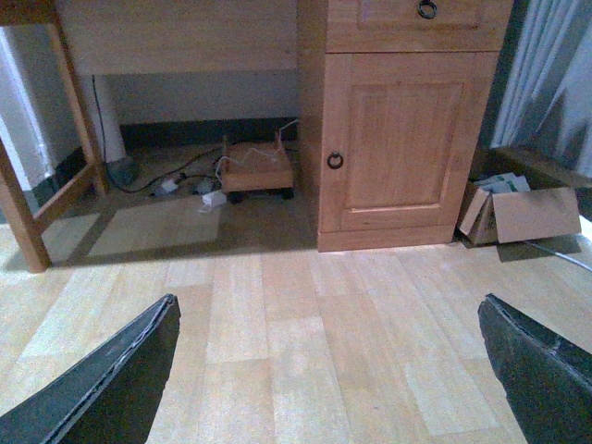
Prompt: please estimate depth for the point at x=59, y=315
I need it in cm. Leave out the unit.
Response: 86.0

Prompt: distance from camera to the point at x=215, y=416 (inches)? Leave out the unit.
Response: 25.3

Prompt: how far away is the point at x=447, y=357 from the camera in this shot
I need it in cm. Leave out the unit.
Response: 74.3

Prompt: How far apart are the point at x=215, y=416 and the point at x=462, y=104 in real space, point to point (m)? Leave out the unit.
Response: 0.867

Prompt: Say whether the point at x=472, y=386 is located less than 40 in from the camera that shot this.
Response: Yes.

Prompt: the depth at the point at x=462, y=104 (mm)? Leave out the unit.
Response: 886

